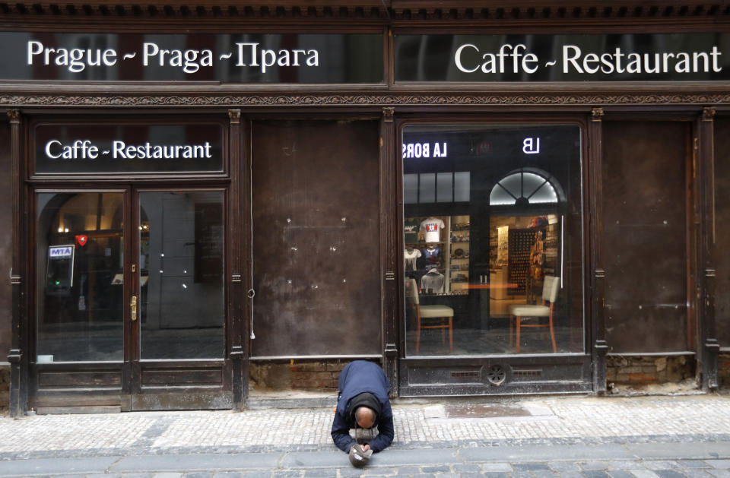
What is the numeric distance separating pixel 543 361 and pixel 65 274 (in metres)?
6.14

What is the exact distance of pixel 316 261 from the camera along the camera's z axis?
261 inches

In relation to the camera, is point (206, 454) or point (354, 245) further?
point (354, 245)

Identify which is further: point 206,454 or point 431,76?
point 431,76

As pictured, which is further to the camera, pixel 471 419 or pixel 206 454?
pixel 471 419

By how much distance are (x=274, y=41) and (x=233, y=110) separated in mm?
1016

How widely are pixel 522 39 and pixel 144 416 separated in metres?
6.59

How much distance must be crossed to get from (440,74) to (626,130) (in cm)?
260

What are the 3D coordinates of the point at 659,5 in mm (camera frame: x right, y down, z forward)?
(3664, -2903, 6359)

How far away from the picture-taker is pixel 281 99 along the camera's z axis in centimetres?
636

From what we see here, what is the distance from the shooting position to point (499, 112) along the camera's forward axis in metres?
6.54

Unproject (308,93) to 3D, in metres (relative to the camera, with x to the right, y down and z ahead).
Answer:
(-0.70, -1.82, 6.36)

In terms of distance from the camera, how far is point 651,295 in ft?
22.1

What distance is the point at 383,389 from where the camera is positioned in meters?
4.96

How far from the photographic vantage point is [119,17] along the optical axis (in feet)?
20.6

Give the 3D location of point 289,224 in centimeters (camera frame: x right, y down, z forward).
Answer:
(-98, -19, 662)

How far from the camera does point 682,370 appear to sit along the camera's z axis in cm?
668

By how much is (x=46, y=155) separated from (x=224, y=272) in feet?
8.64

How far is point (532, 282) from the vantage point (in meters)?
6.78

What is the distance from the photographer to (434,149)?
6645 millimetres

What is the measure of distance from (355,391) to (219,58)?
4366mm
